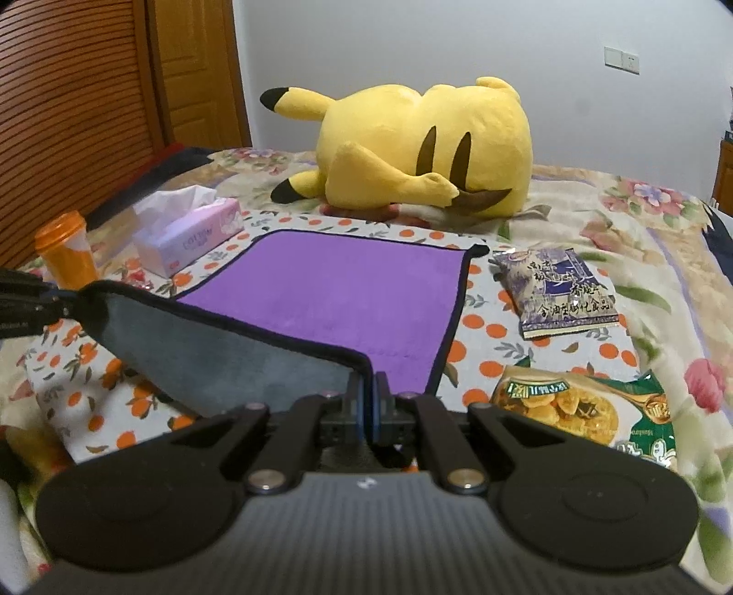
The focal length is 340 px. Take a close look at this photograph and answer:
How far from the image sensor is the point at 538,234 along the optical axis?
483 mm

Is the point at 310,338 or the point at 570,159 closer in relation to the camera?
the point at 310,338

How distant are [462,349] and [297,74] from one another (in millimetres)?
1820

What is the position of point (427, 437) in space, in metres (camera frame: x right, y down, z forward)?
(0.014, 0.032, 0.073)

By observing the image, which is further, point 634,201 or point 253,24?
point 253,24

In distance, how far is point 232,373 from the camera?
178mm

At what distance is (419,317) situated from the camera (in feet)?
1.04

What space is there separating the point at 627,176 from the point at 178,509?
1.76 metres

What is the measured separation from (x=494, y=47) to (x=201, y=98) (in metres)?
1.46

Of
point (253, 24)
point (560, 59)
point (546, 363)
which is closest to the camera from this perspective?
point (546, 363)

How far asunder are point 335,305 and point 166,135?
0.92 metres

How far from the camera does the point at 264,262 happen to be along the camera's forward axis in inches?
16.51

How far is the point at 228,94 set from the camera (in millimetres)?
1557

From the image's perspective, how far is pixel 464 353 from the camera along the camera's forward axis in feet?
0.92

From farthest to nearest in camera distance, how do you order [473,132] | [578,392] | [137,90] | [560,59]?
[560,59] > [137,90] > [473,132] > [578,392]

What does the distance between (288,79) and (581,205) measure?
1.66 metres

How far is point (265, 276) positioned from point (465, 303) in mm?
230

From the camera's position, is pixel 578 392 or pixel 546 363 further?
pixel 546 363

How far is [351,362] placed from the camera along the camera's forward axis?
6.16 inches

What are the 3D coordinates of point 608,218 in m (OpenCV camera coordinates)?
(0.463, -0.158, 0.520)

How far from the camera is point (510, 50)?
3.509 feet

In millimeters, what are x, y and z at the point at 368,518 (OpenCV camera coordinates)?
(0, 35, 47)

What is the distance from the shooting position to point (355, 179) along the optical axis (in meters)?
0.49
